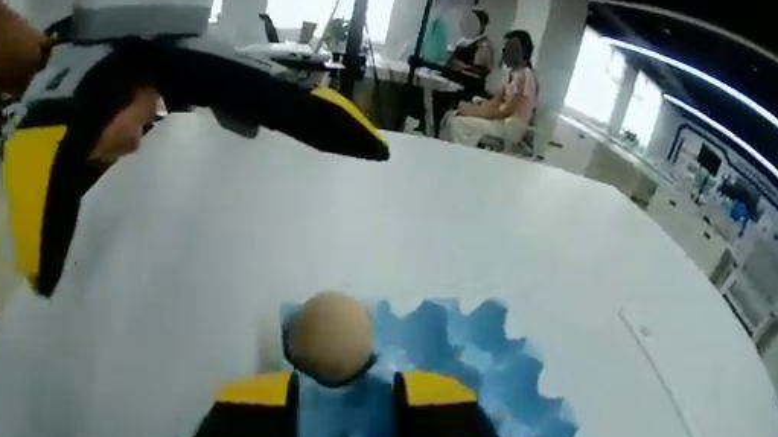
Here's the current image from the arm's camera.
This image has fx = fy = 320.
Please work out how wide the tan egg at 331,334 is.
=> 0.038m.
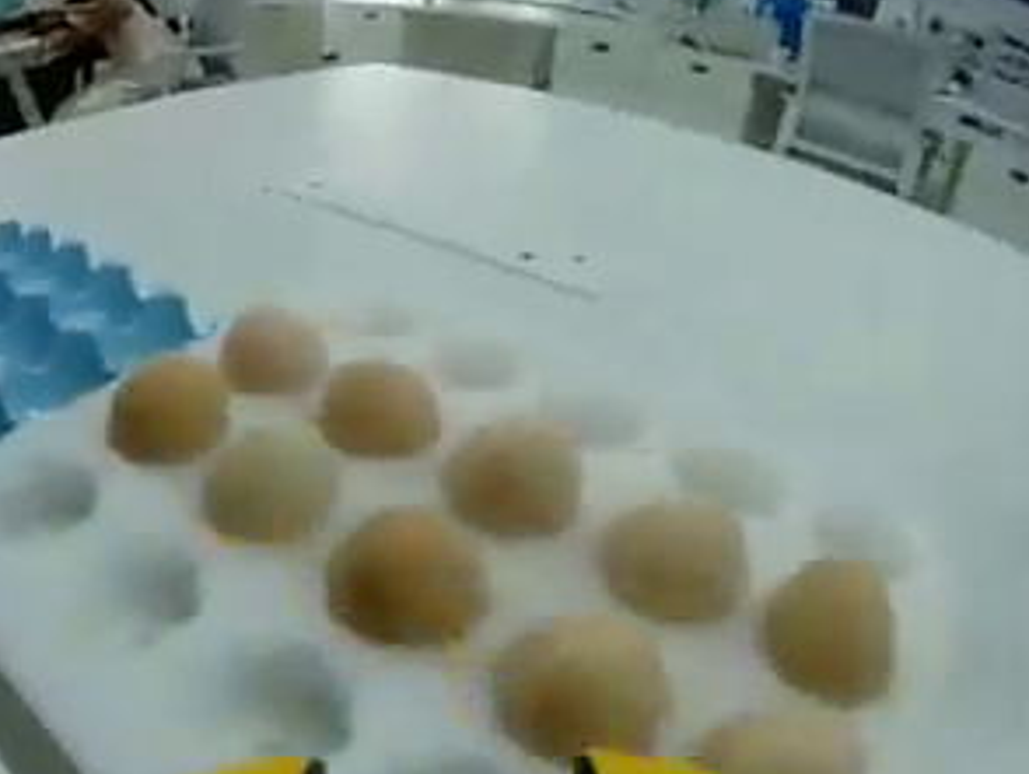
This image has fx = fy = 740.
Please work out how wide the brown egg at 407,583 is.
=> 0.039m.
